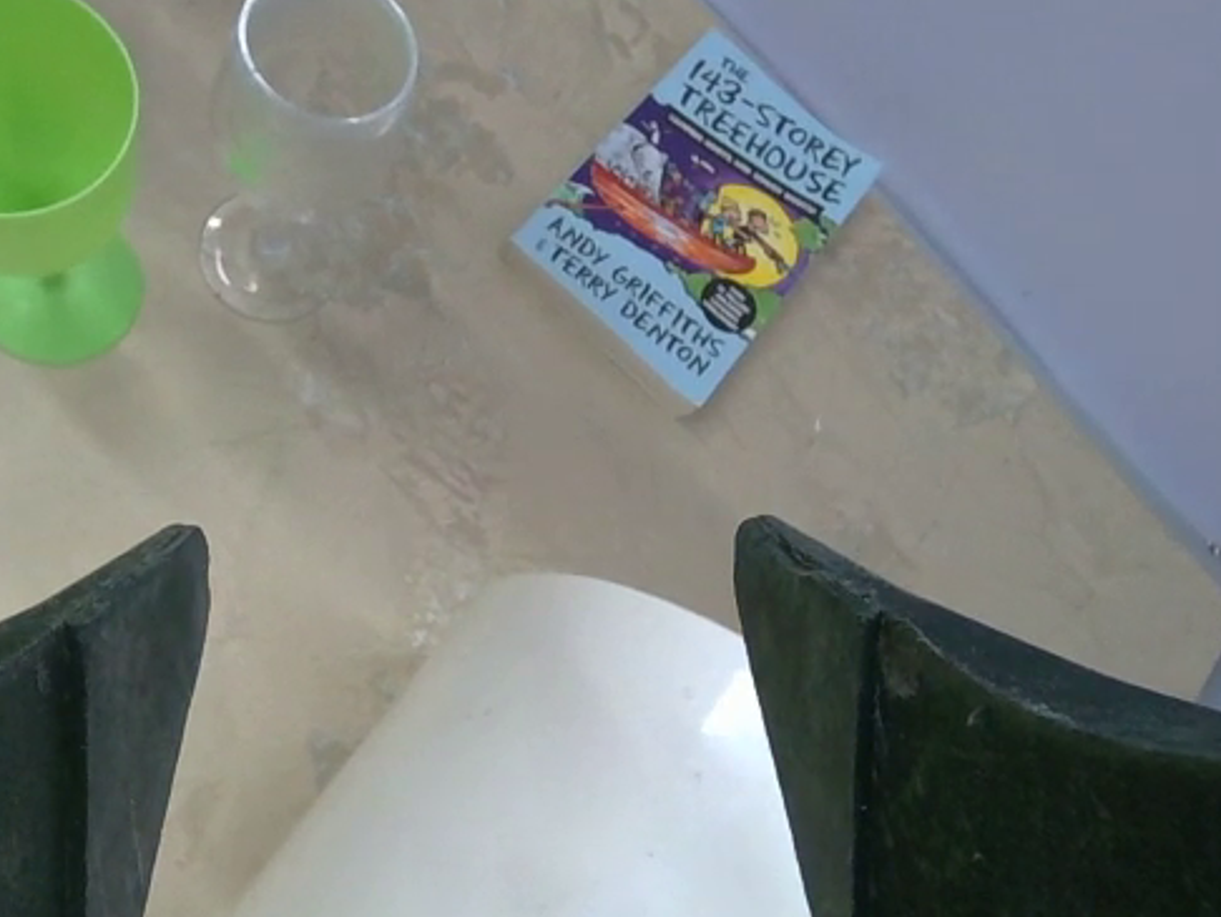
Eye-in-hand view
Operator: Estimate the distance between the camera and the book. (Unit: inches)
Robot: 20.8
Operator: I'm about to grab the book. How wide is it, in inches?
Robot: 5.1
